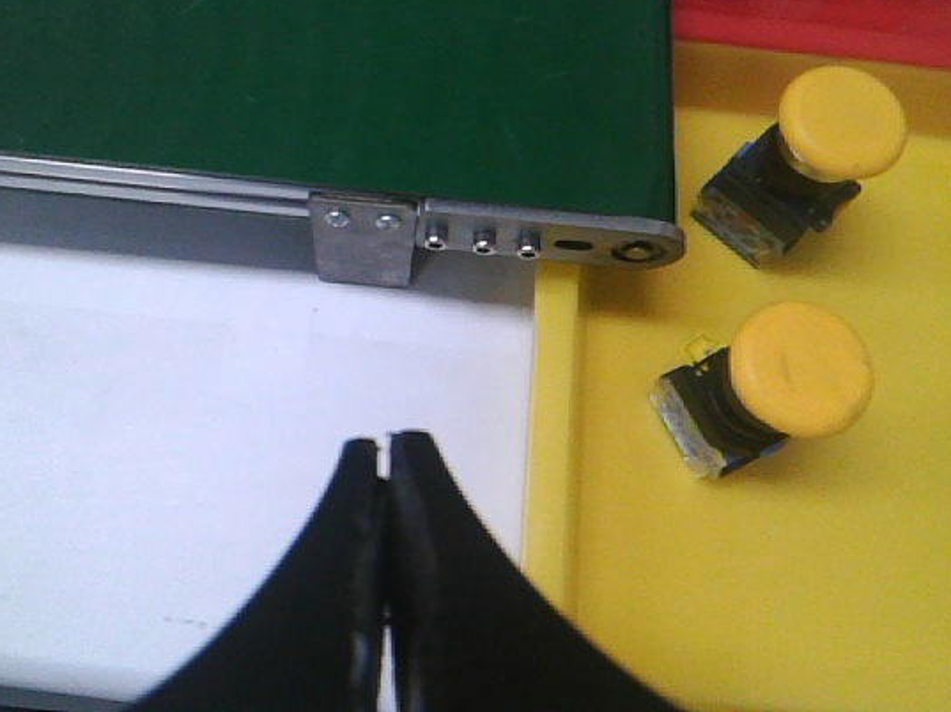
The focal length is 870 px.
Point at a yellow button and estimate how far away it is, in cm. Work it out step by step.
Pixel: (803, 376)
Opposite edges: (730, 369), (870, 369)
Apparent size = 870 - 730 = 140 px
True size: about 3.7 cm
Distance from the camera = focal length * true size / apparent size = 870 * 3.7 / 140 = 23.0 cm
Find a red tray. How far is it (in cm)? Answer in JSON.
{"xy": [829, 7], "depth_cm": 37.5}
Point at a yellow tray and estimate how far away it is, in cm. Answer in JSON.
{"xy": [790, 583], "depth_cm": 28.8}
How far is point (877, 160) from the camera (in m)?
0.26
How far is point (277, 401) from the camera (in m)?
0.31
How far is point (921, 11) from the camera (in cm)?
37.6
